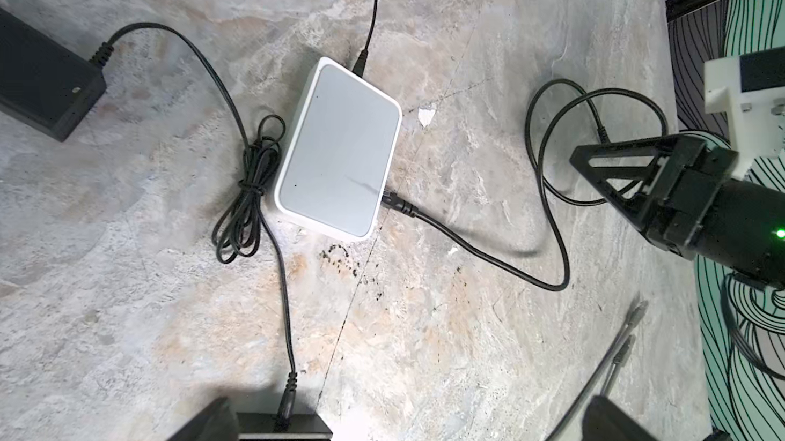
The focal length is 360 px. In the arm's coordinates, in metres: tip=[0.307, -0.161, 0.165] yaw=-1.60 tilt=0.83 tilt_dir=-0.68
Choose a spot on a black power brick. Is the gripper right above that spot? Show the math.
Black power brick: at (9, 64)
Spot straight below the gripper: (263, 329)
Offset right in the picture ≈ -0.117 m
Offset up in the picture ≈ 0.117 m
Picture right, in the arm's axes = (cos(yaw), sin(yaw)) = (cos(-1.60), sin(-1.60)) = (-0.029, -1.000)
Picture up, in the arm's axes = (-sin(yaw), cos(yaw)) = (1.000, -0.029)
Move = offset right · picture right + offset up · picture up = -0.117 · (-0.029, -1.000) + 0.117 · (1.000, -0.029) = (0.120, 0.114) m
New position = tip + move = (0.307, -0.161) + (0.120, 0.114) = (0.427, -0.047) m
Distance to move = √(0.120² + 0.114²) = 0.166 m
Lined up (within 0.02 m)? 0.166 ≥ 0.02, so no
